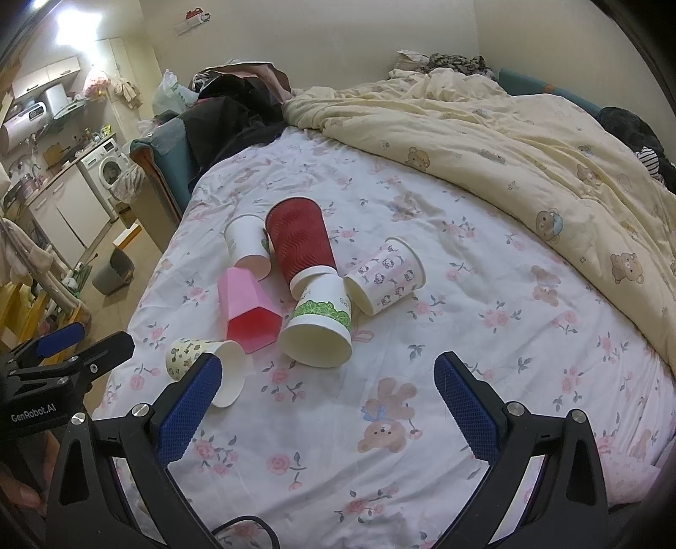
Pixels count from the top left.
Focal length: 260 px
open gripper how much for the red cup at column 300, row 241, in inches?
Answer:
2.9 inches
Depth reading at the yellow duvet at column 507, row 139, in inches?
Answer:
16.6 inches
